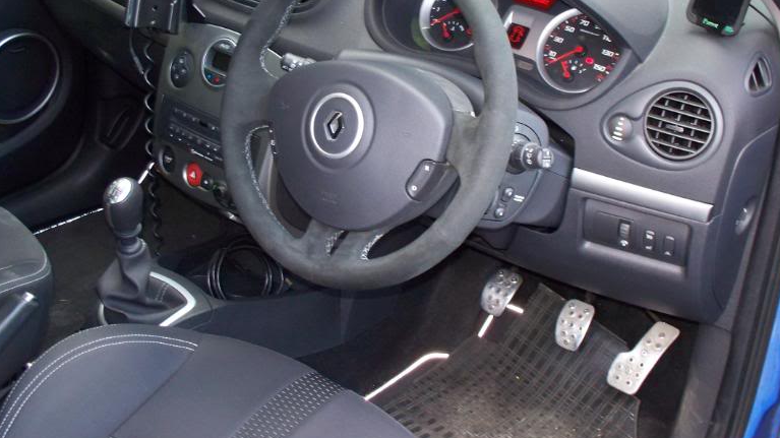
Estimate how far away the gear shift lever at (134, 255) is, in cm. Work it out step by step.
Endpoints: (110, 183), (161, 323)
Physical size: about 19.6 cm
Size in the image = sqrt((161 - 110)^2 + (323 - 183)^2) = 149 px
Focal length: about 1080 px
Distance from the camera = focal length * physical size / size in the image = 1080 * 19.6 / 149 = 142.1 cm
